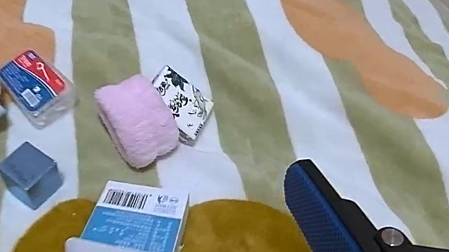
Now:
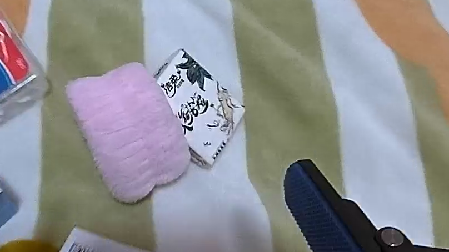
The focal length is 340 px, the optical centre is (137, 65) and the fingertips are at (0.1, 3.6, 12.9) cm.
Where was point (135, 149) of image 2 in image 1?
[144, 125]
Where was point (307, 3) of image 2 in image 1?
[252, 28]
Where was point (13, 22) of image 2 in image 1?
[46, 57]
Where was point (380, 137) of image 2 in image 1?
[315, 112]
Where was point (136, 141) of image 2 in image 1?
[144, 120]
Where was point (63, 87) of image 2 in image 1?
[90, 95]
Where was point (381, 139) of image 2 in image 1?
[316, 113]
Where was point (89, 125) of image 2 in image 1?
[113, 112]
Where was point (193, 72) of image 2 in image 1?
[175, 79]
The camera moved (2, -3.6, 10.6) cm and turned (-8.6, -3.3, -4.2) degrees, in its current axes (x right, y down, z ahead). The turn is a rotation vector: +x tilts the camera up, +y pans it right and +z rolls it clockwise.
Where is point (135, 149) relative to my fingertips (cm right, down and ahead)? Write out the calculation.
In image 1: (144, 125)
Lens distortion: small
Without the rotation = (144, 125) rotated by (8.6, 3.3, 4.2) degrees = (161, 75)
Disparity in y = 75 − 149 = -74 px
Pixels from centre = 75 − 65 = 10 px
Depth = (focal length × move down − pixels from centre × move ahead) ÷ disparity = (340 × (-3.6) − 10 × 10.6) ÷ (-74) = (-1224 − 106) ÷ (-74) = -1330 ÷ (-74) = 18.0 cm
Right of the camera = (x − centre x) × depth ÷ focal length = (135 − 137) × 18.0 ÷ 340 = -0.1 cm
Down from the camera = (y − centre y) × depth ÷ focal length = (149 − 65) × 18.0 ÷ 340 = 4.4 cm
Offset = (right, down, depth) − fingertips = (-0.1, 4.4, 18.0) − (0.1, 3.6, 12.9) = (-0.2, 0.8, 5.1) cm
Between the fingers? no
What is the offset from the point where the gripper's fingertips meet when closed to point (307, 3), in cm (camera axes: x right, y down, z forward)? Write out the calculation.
In image 1: (252, 28)
Lens distortion: too large to triangulate
Depth by eye ≈ 24.0 cm
Right of the camera ≈ 13.3 cm
Down from the camera ≈ -4.9 cm
Offset = (right, down, depth) − fingertips = (13.3, -4.9, 24.0) − (0.1, 3.6, 12.9) = (13.2, -8.5, 11.1) cm
Between the fingers? no
